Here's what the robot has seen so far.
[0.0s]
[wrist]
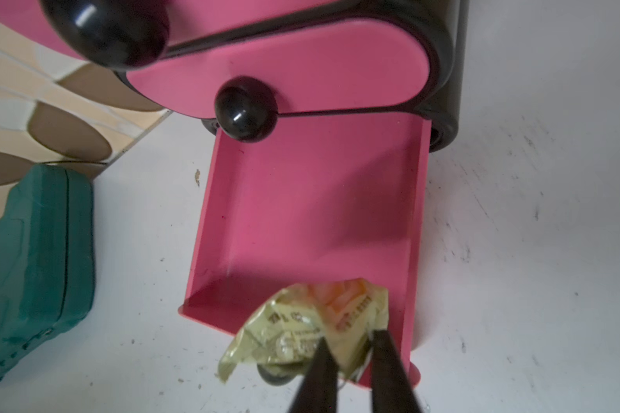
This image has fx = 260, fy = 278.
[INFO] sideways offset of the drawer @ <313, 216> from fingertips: left by 0.028 m
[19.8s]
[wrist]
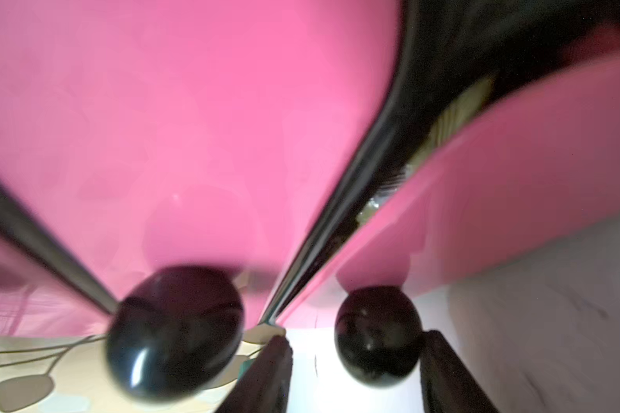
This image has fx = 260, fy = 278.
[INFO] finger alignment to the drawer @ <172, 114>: left by 0.028 m, up by 0.081 m
